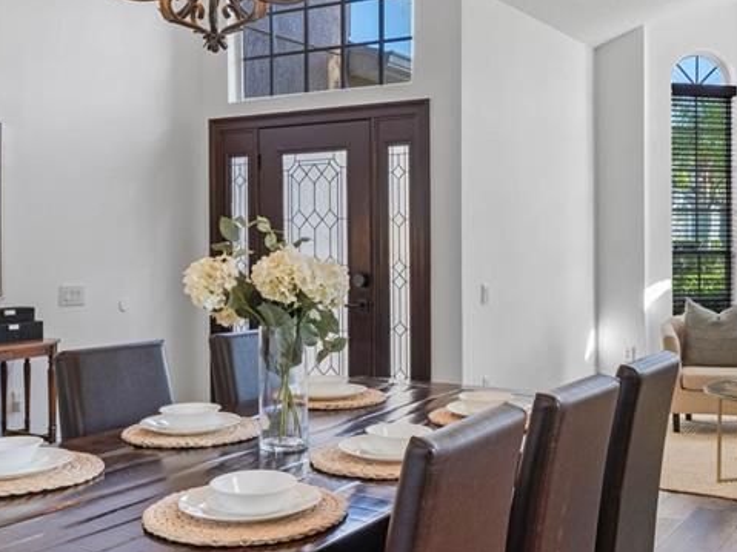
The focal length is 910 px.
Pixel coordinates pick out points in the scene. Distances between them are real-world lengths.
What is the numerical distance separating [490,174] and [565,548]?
3.57 m

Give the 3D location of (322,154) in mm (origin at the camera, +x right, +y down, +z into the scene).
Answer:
(-275, -747, 5582)

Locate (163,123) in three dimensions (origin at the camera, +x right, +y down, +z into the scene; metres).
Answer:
(-1.32, -0.99, 5.98)

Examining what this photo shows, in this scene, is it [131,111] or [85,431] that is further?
[131,111]

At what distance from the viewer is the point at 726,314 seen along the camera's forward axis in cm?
614

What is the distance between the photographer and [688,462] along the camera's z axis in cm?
516

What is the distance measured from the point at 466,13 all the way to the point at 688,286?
3387 mm

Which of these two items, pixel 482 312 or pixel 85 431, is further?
pixel 482 312

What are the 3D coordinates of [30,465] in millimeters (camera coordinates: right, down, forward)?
(-744, 417, 2081)

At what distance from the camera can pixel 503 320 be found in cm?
549

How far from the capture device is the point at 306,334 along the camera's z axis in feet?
7.23

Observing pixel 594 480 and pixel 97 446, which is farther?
pixel 97 446

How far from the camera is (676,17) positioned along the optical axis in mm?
6991

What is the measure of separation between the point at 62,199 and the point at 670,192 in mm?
4522

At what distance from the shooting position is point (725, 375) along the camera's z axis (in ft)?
18.9

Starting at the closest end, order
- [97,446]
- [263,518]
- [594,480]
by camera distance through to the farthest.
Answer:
1. [263,518]
2. [594,480]
3. [97,446]

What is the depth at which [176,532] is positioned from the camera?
1655mm

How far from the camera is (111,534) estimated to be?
170cm

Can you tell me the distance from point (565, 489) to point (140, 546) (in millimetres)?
841

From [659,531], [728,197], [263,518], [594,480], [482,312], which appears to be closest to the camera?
[263,518]

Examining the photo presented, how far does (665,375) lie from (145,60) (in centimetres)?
446

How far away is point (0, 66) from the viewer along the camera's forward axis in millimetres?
5075

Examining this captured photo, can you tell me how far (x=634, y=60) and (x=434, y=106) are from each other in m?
2.56
